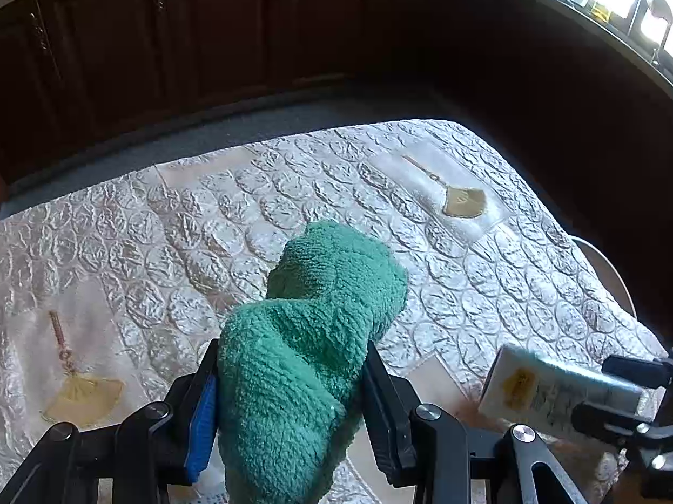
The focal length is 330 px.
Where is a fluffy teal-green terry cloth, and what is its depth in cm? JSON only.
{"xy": [291, 354], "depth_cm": 9.8}
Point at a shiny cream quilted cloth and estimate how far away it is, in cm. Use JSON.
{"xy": [180, 242], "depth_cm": 26.7}
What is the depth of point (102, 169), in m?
1.065
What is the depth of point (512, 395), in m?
0.154
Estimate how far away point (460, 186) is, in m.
0.320
